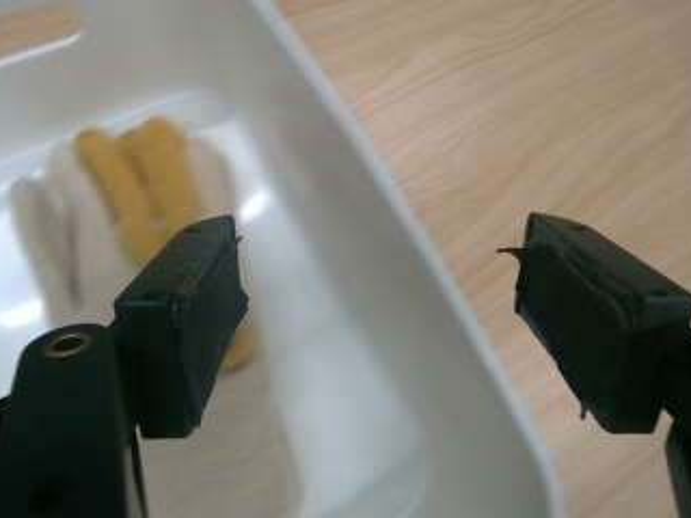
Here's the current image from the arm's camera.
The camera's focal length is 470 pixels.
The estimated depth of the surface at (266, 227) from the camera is 254 millimetres.
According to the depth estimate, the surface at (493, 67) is 311 millimetres from the camera.
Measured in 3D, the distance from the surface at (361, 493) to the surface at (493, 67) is 270 millimetres.
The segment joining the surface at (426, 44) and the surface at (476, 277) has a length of 160 millimetres.
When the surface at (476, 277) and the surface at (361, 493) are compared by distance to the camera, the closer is the surface at (361, 493).
